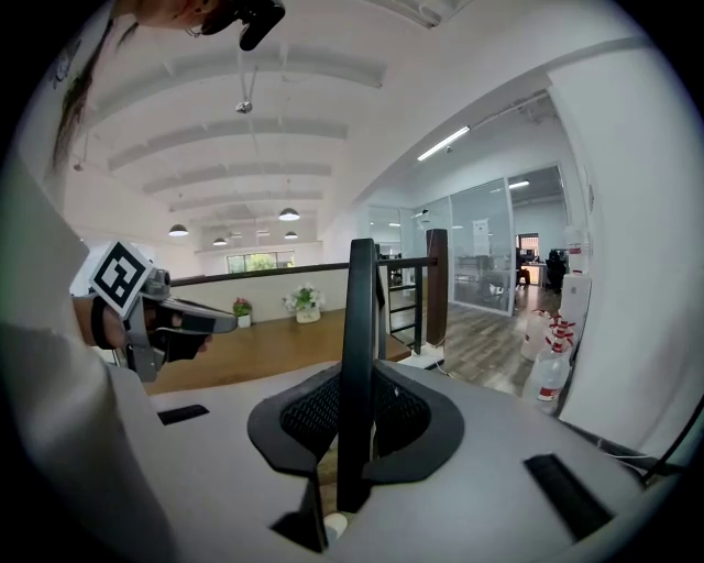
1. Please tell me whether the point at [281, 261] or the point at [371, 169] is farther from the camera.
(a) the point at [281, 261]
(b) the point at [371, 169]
a
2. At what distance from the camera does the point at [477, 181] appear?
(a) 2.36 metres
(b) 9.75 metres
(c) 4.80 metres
a
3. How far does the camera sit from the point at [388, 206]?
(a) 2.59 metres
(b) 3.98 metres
b
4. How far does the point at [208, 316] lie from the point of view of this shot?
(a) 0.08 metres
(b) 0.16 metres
b
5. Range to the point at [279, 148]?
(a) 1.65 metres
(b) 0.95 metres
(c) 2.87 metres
c
